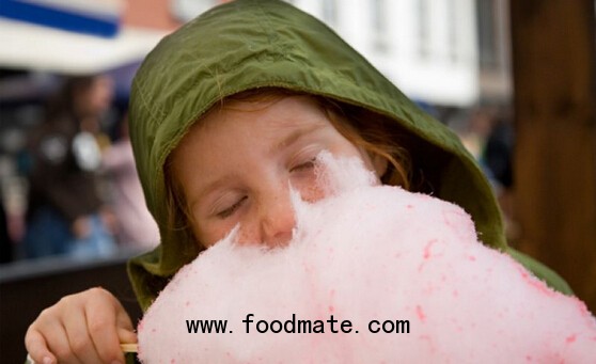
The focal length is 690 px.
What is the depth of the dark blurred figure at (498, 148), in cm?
353.3
